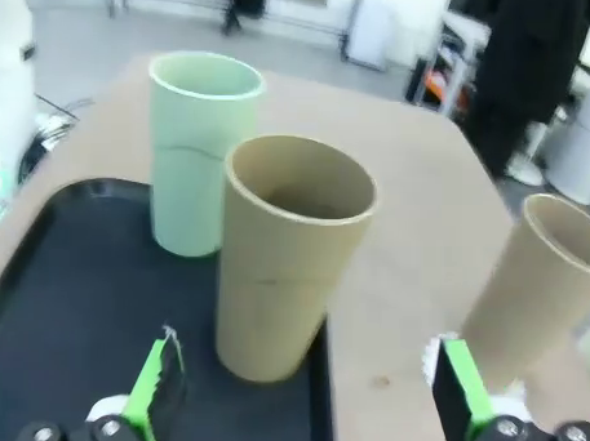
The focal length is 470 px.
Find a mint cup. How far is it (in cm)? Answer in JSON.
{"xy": [200, 147], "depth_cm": 32.4}
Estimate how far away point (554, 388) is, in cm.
36.9
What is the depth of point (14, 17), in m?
0.52
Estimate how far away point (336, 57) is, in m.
3.76
